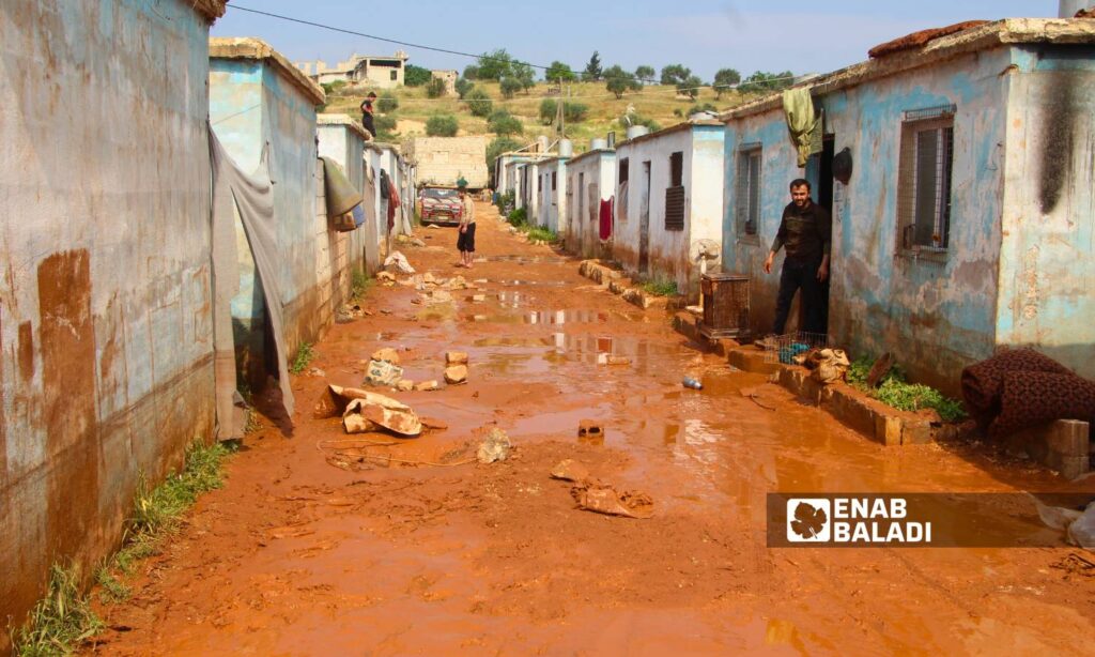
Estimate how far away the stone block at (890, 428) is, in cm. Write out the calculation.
Endpoints: (888, 414), (888, 445)
Real size ~ 24.5 cm
Apparent size = 445 - 414 = 31 px
Focal length ~ 950 px
Depth = focal length * real size / apparent size = 950 * 24.5 / 31 = 750.8 cm
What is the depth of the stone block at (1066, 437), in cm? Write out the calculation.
Endpoints: (1045, 437), (1089, 437)
Real size ~ 30.4 cm
Apparent size = 1089 - 1045 = 44 px
Depth = focal length * real size / apparent size = 950 * 30.4 / 44 = 656.4 cm
